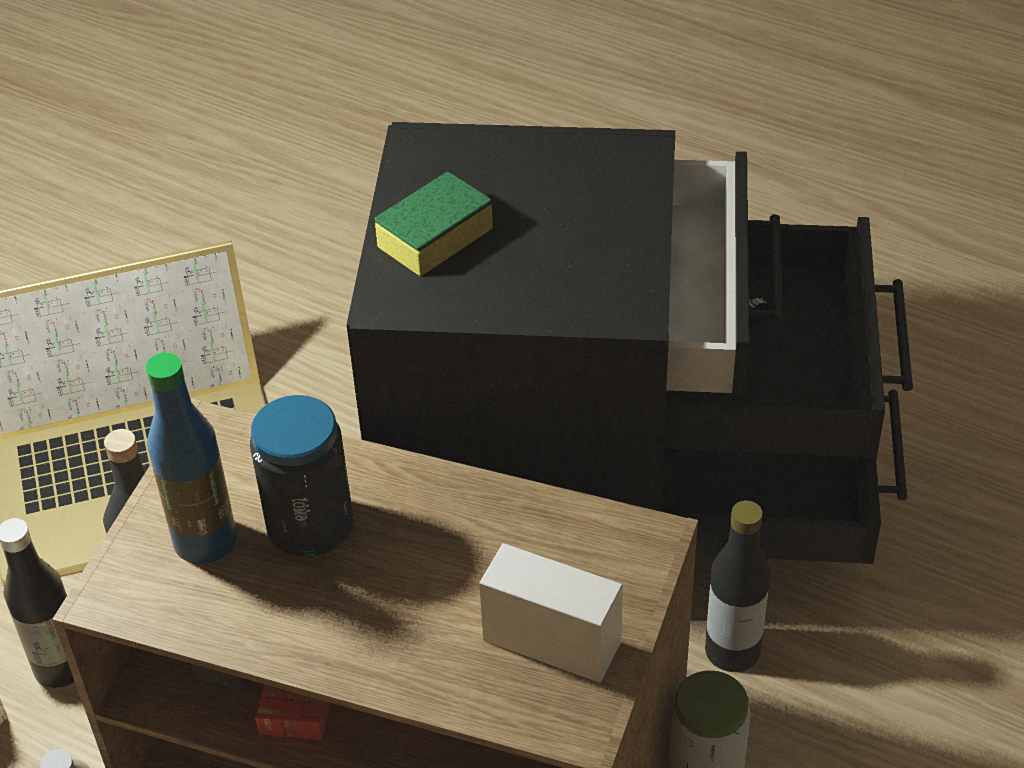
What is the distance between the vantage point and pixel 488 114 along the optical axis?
2608 millimetres

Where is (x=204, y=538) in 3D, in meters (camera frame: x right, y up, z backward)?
(-0.279, -0.140, -1.629)

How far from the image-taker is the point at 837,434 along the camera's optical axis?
1761mm

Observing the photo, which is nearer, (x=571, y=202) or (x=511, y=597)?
(x=511, y=597)

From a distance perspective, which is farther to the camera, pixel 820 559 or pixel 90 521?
pixel 90 521

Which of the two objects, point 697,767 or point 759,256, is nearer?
point 697,767

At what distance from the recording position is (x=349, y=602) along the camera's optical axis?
1.618 m

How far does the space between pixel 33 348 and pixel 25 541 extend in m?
0.385

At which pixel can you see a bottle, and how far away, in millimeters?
(187, 467), 1559 millimeters

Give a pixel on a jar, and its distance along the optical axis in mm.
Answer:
(301, 475), 1568 mm

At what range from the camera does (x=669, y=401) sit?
1.837m

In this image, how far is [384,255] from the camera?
1.757 metres

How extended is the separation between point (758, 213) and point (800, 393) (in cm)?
64.8

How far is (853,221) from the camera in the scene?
242.3 centimetres

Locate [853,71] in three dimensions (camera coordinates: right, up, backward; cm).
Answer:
(50.5, 46.2, -265.5)

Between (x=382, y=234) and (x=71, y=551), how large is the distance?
590mm

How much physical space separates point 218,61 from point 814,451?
1318 millimetres

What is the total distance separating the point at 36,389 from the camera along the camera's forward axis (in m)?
2.143

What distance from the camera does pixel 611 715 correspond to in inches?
60.14
